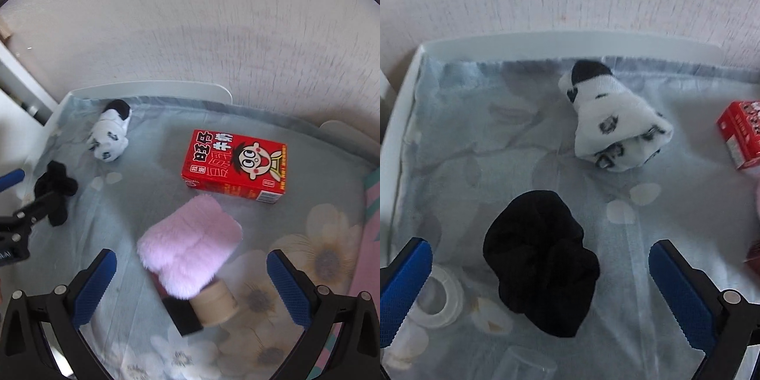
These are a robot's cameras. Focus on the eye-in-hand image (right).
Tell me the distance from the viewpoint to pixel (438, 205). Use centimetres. 17 cm
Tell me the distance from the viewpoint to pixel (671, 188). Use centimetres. 18 cm
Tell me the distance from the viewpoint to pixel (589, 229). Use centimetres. 17 cm
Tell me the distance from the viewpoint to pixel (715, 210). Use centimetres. 18 cm
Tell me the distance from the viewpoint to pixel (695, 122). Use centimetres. 21 cm
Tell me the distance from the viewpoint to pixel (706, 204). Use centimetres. 18 cm
